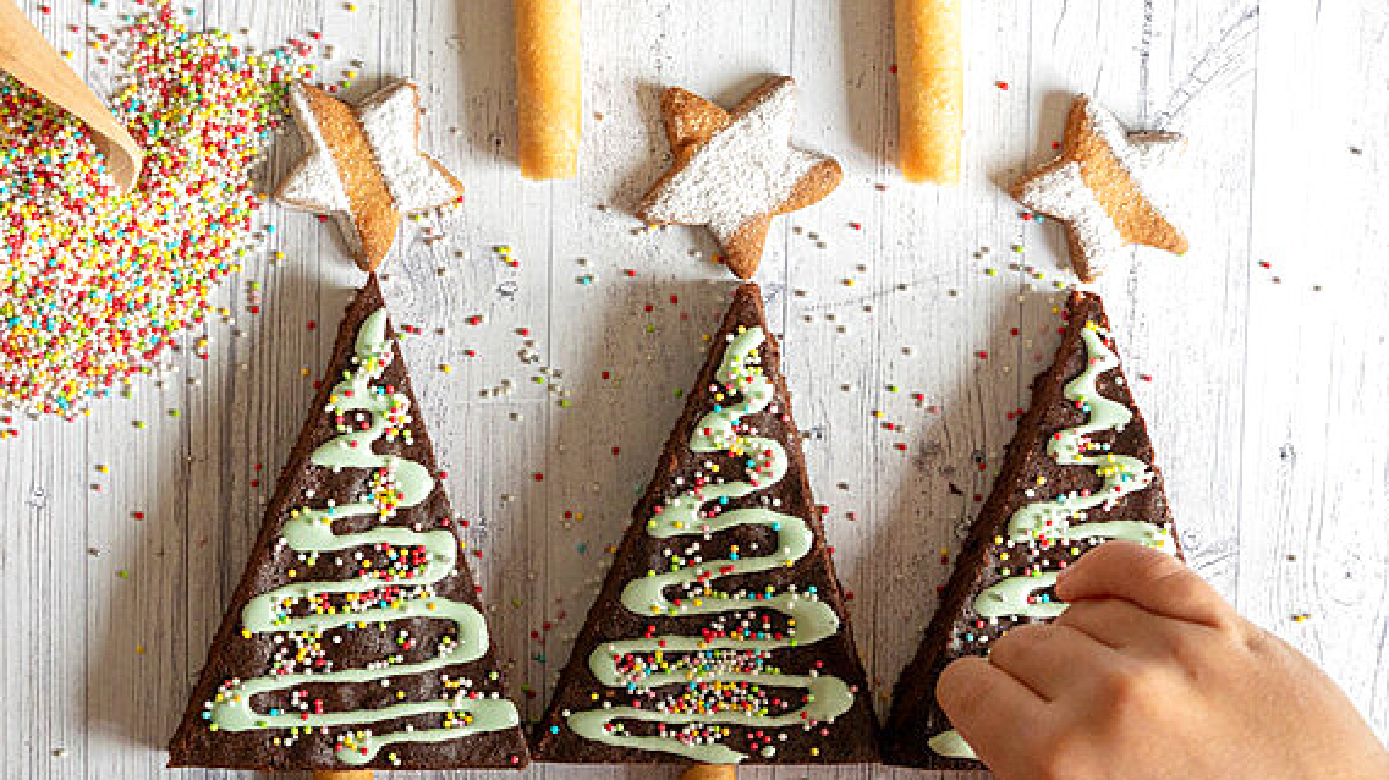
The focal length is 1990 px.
The true length of the triangular chocolate brownie at 355,597, not its pixel size, is 11.3cm.
The Euclidean distance from the star-shaped cookie at 737,169 to the triangular chocolate brownie at 355,597 measures 13.3cm.
To grasp the star-shaped cookie at 737,169, the gripper must open about 4.4cm.
From the lens, the star-shaped cookie at 737,169 is about 46.4cm away.
In camera coordinates, the triangular chocolate brownie at 355,597 has a depth of 45.7cm.
